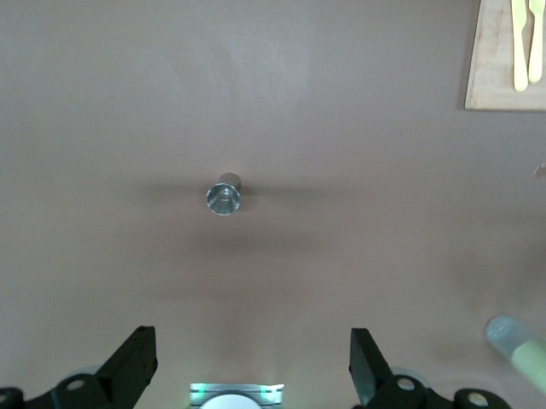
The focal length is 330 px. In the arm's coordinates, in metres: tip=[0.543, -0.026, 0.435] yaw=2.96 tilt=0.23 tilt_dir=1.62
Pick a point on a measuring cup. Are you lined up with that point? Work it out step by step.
Measuring cup: at (224, 195)
Spot straight below the gripper: (255, 168)
Gap right in the picture ≈ -0.047 m
Gap up in the picture ≈ -0.020 m
Picture right, in the arm's axes = (cos(yaw), sin(yaw)) = (cos(2.96), sin(2.96)) = (-0.984, 0.181)
Picture up, in the arm's axes = (-sin(yaw), cos(yaw)) = (-0.181, -0.984)
Move = gap right · picture right + gap up · picture up = -0.047 · (-0.984, 0.181) + (-0.020) · (-0.181, -0.984) = (0.050, 0.011) m
Target = tip + move = (0.543, -0.026) + (0.050, 0.011) = (0.593, -0.015) m
Distance to move = √(0.050² + 0.011²) = 0.051 m
Lined up (within 0.02 m)? 0.051 ≥ 0.02, so no
